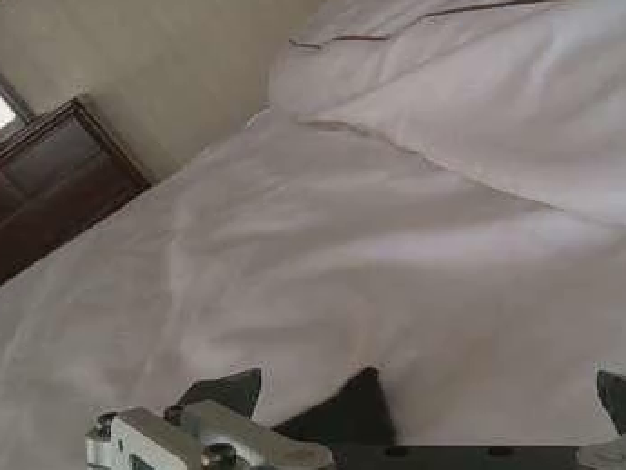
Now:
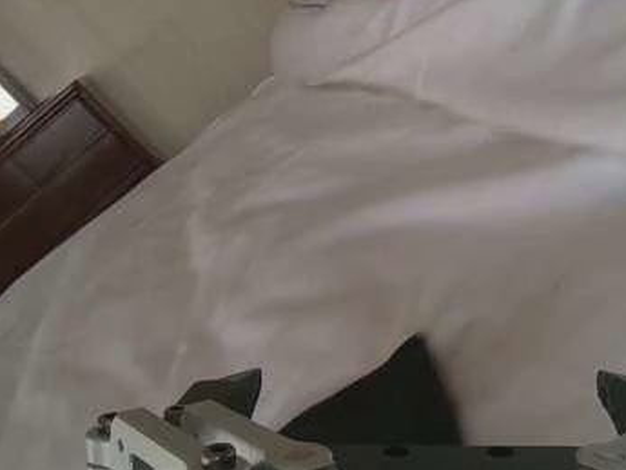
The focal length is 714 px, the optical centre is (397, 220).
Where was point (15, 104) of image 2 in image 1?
[13, 115]
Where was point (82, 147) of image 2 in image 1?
[74, 164]
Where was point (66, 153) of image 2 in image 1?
[57, 168]
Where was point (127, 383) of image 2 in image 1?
[93, 397]
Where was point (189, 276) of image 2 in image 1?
[165, 298]
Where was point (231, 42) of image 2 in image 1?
[231, 72]
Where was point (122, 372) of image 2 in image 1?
[90, 387]
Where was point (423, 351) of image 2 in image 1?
[377, 382]
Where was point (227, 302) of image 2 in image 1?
[198, 325]
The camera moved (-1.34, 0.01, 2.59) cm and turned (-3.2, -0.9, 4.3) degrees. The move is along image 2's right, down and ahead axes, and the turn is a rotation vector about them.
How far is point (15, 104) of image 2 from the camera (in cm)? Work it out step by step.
In image 1: (13, 115)
Lens distortion: small
With the camera's turn undone = (13, 115) rotated by (3.2, 0.9, -4.3) degrees = (16, 104)
Shift in x = 16 - 15 = 1 px, too small to triangulate
Depth by eye ≈ 310.4 cm
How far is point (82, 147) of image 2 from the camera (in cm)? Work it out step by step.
In image 1: (74, 164)
Lens distortion: small
With the camera's turn undone = (74, 164) rotated by (3.2, 0.9, -4.3) degrees = (81, 148)
Shift in x = 81 - 82 = -1 px, too small to triangulate
Depth by eye ≈ 284.5 cm
